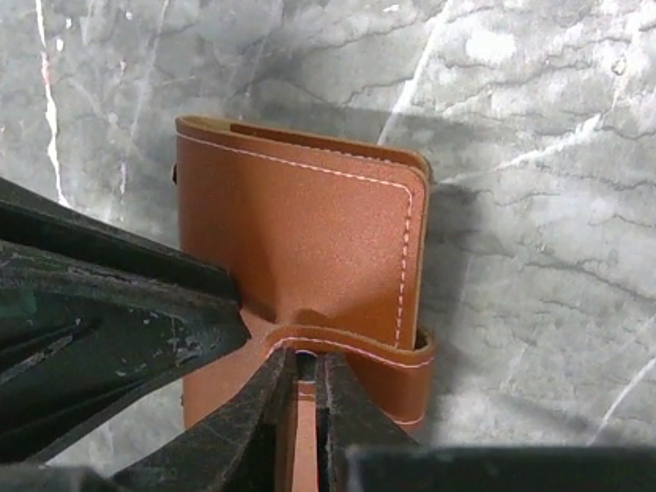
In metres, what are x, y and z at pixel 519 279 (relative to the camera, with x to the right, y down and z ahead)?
(0.043, 0.008, 0.137)

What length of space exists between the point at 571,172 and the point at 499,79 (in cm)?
2.4

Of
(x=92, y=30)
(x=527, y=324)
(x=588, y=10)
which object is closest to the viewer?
(x=588, y=10)

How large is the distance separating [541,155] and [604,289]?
31 millimetres

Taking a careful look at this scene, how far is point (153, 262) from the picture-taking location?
0.498ft

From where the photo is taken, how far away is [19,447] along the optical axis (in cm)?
13.8

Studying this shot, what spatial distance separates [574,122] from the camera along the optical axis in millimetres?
123

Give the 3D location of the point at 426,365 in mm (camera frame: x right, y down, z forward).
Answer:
(23, 28, 142)

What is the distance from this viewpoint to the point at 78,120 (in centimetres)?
20.9

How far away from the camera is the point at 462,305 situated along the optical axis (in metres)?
0.15

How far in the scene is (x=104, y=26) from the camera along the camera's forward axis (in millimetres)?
190

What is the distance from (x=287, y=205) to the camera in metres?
0.15

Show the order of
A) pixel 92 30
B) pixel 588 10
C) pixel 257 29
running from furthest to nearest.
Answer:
pixel 92 30
pixel 257 29
pixel 588 10

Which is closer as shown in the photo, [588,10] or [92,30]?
[588,10]

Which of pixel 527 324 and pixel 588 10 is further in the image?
pixel 527 324

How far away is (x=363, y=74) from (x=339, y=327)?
0.06 metres

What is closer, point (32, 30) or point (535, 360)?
point (535, 360)

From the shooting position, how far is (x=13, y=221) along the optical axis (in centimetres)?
13.9

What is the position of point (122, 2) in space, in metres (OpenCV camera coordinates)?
(-0.060, -0.070, 0.184)

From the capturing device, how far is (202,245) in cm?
17.0

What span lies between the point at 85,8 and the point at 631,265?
0.17 meters

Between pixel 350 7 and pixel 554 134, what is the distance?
54 mm

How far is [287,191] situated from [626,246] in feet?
0.24
